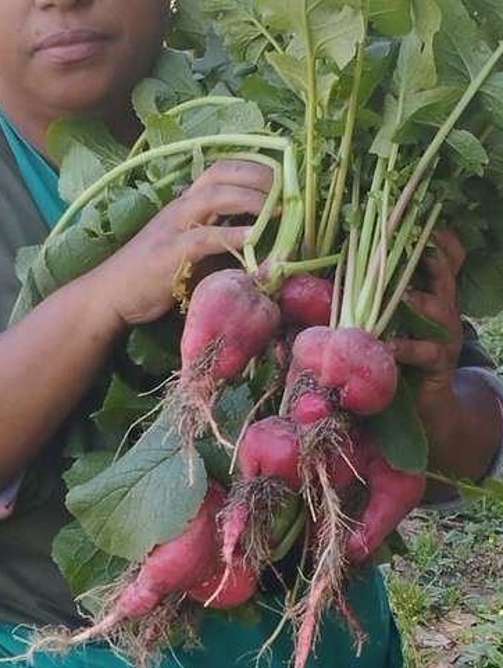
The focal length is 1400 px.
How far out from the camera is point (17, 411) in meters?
1.27

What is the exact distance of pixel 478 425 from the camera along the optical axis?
5.10 ft

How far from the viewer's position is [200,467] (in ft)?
4.18

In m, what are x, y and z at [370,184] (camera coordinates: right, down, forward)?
(0.12, -0.15, 1.38)

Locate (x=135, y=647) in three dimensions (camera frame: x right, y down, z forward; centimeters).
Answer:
(-11, 30, 134)

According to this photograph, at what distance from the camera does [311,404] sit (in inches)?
49.1

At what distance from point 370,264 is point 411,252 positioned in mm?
72

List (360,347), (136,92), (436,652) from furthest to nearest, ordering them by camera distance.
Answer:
(436,652) → (136,92) → (360,347)

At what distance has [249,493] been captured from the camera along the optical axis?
4.21ft

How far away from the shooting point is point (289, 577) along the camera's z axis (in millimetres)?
1457

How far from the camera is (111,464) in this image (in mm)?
1318

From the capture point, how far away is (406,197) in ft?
4.29

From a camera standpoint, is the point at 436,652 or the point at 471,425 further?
the point at 436,652

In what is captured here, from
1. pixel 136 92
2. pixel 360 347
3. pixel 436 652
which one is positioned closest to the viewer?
pixel 360 347

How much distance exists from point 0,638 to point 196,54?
680mm

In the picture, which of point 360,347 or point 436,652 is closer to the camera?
point 360,347

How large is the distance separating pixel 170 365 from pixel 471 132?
0.38 metres

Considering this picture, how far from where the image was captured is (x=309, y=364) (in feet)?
4.13

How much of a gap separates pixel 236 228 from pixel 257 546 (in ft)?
0.97

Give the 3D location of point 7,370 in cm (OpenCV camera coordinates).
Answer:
(-22, 3, 126)

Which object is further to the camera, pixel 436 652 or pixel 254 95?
pixel 436 652

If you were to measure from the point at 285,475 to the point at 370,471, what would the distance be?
0.42 feet

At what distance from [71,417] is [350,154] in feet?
1.26
